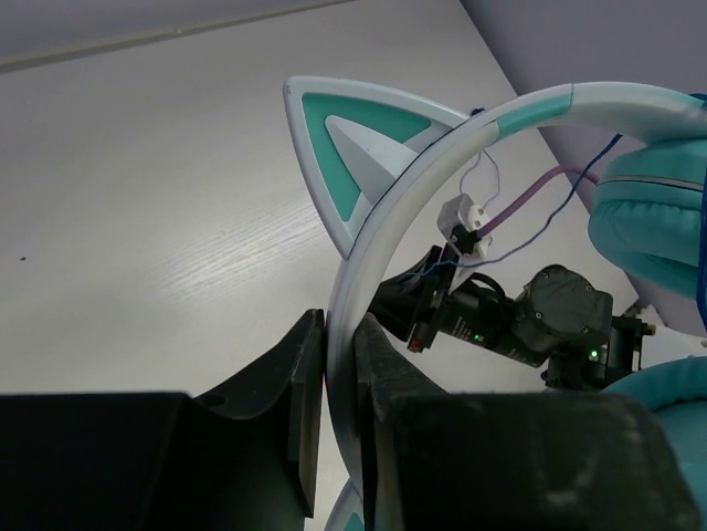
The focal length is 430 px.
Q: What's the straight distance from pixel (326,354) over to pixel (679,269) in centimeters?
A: ~11.6 cm
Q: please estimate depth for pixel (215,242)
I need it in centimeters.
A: ~53.1 cm
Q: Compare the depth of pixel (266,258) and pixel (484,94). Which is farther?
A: pixel (484,94)
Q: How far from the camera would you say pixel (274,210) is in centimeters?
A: ~57.1 cm
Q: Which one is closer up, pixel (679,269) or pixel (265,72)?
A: pixel (679,269)
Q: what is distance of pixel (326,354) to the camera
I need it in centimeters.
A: ~12.8 cm
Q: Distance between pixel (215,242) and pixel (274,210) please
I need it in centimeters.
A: ~8.8 cm
